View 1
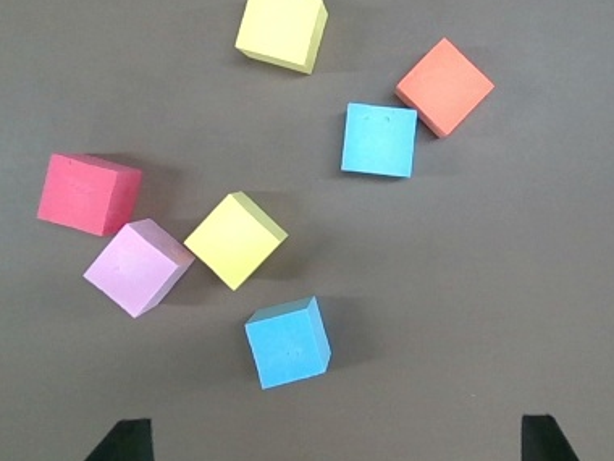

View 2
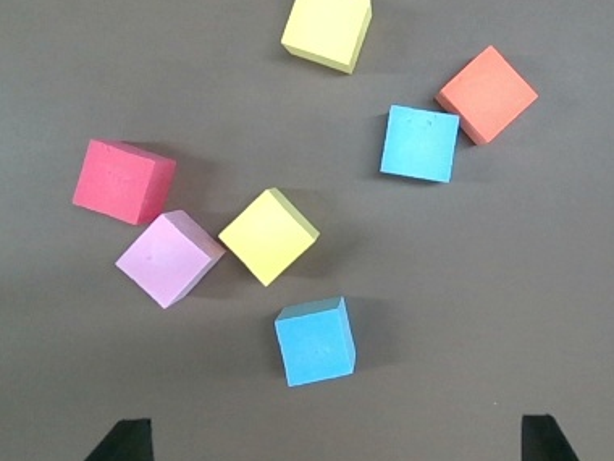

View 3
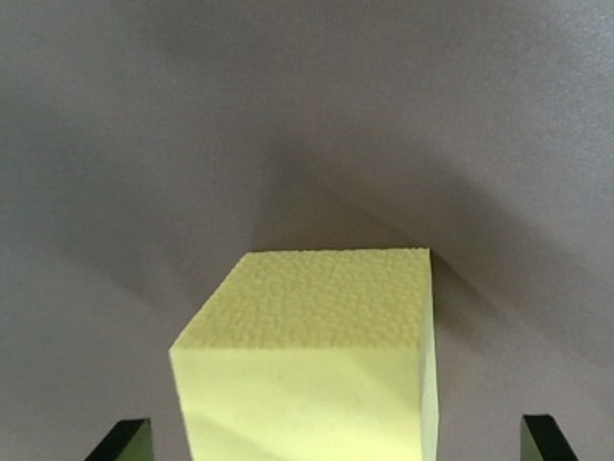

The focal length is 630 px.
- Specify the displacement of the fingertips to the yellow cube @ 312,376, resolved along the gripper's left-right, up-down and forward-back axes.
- 5 millimeters left, 20 millimeters up and 13 millimeters back from the fingertips.
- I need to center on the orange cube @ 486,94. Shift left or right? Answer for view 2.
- Right, judging by the image.
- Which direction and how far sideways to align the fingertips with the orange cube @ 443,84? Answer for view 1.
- 70 millimeters right, approximately.
